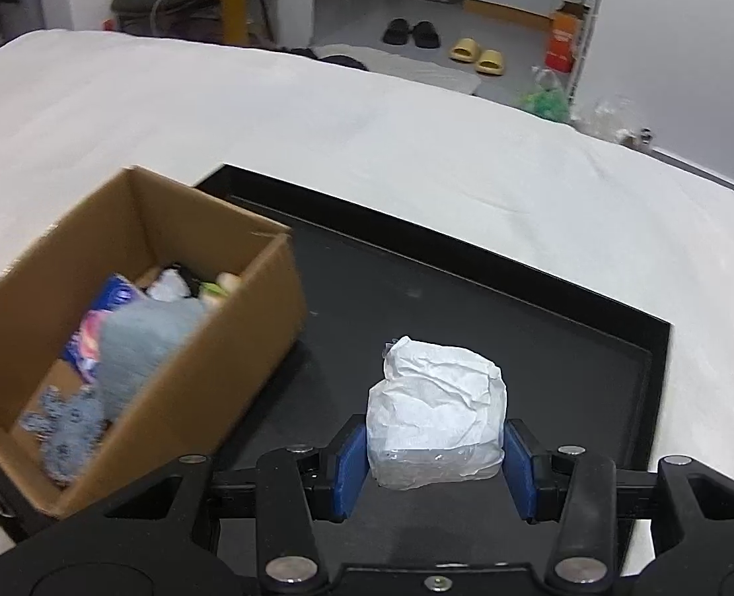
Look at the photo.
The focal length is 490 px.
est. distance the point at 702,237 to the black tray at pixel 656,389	27 centimeters.
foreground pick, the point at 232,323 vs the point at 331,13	The point at 232,323.
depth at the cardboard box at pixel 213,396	26 centimeters.
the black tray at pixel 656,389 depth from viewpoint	29 centimeters.
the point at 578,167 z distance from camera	53 centimeters.
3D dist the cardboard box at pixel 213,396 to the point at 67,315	16 centimeters.
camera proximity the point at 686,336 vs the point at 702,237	The point at 686,336.
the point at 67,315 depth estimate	32 centimeters.
